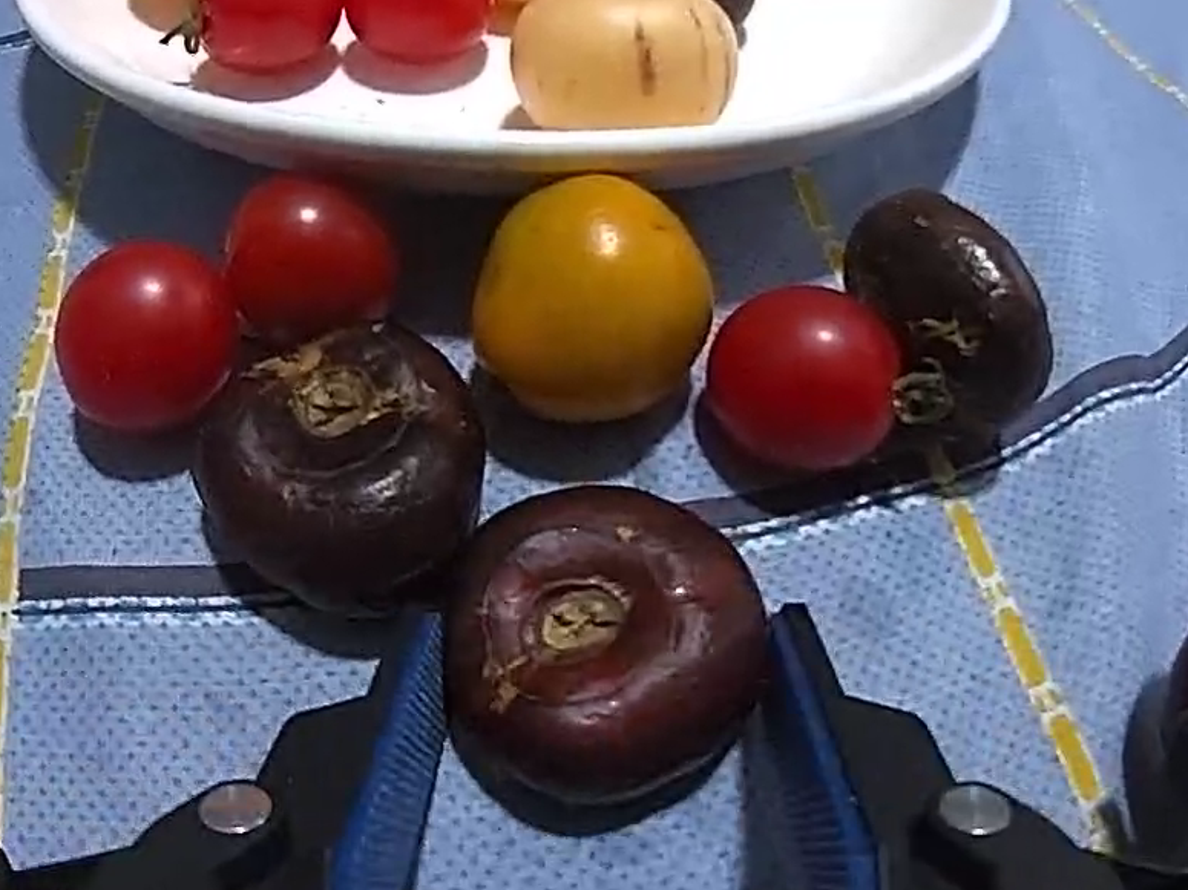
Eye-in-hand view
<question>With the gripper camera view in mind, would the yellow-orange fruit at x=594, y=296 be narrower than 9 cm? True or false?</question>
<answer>true</answer>
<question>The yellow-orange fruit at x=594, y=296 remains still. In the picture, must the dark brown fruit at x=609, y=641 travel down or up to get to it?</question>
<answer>up</answer>
